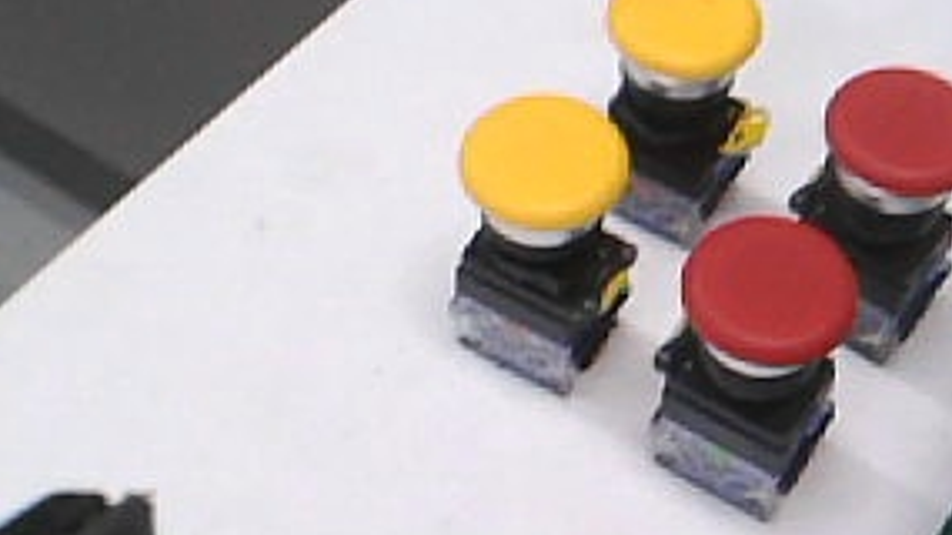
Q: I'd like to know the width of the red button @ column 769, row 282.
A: About 3.7 cm across.
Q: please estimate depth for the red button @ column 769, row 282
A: It's about 34.6 cm away.
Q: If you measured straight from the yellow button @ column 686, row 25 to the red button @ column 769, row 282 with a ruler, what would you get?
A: Estimated: 7.7 cm.
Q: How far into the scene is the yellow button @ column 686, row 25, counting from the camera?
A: About 39.1 cm from the camera.
